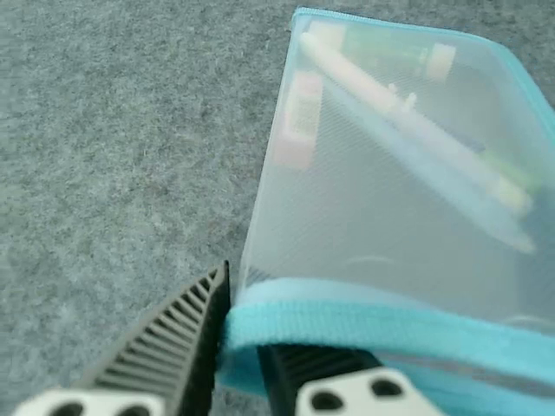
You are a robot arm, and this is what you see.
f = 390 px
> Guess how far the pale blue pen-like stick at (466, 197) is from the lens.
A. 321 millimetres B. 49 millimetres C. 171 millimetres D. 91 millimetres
C
